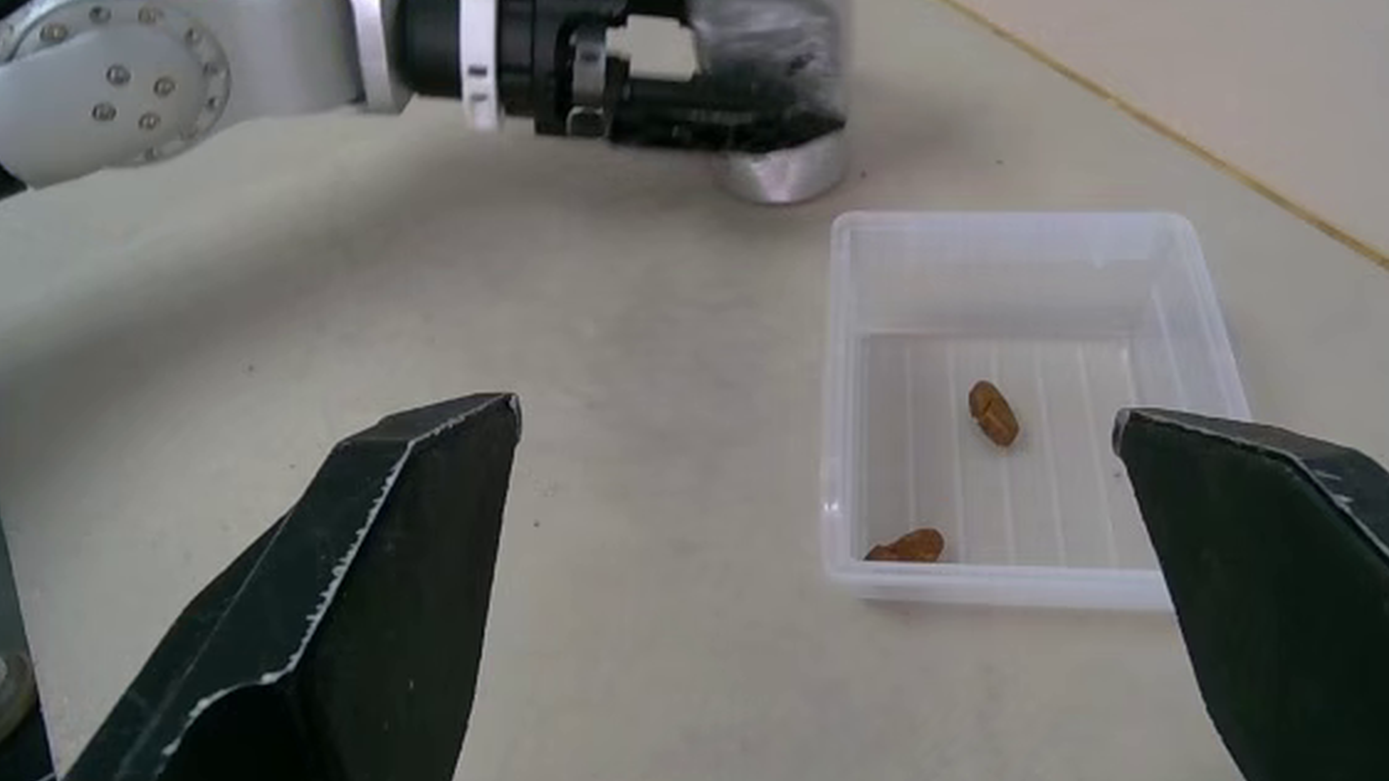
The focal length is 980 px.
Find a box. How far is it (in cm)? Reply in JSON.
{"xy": [1083, 312], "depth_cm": 29.8}
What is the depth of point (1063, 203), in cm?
32.7
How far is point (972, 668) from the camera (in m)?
0.234
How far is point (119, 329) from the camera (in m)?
0.327
